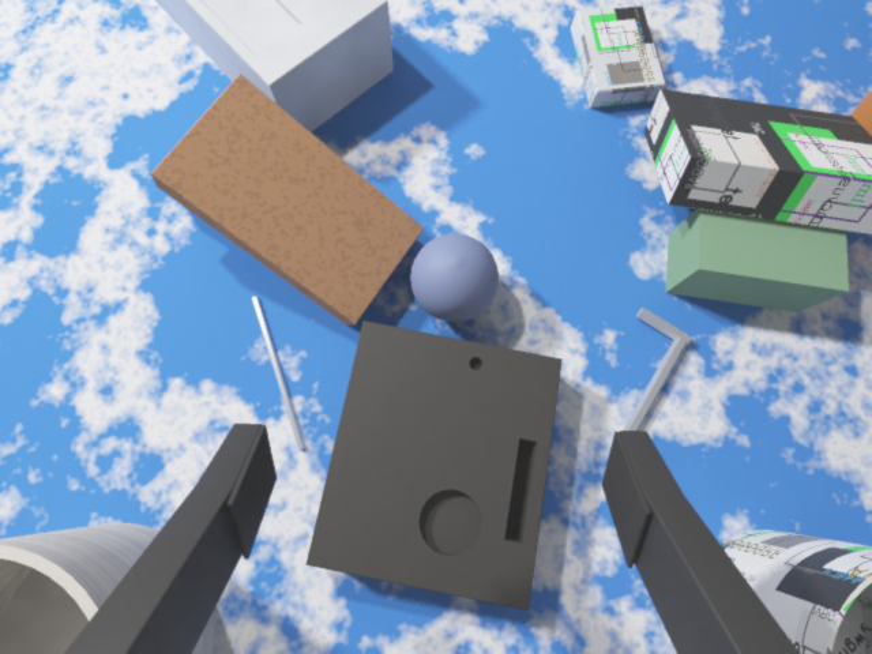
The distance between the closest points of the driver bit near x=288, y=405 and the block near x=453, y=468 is 1.8 cm.
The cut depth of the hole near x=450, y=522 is 0.5 cm.
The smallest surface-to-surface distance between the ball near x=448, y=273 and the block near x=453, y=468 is 0.9 cm.
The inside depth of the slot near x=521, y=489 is 1.3 cm.
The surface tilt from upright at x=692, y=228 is 1°.
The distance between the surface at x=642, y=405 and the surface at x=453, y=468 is 10.1 cm.
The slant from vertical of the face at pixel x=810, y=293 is 0°.
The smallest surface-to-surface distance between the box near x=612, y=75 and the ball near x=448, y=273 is 11.8 cm.
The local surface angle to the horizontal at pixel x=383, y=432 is 0°.
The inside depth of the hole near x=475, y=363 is 0.5 cm.
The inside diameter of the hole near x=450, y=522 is 2.7 cm.
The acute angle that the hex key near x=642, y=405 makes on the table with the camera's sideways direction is 56°.
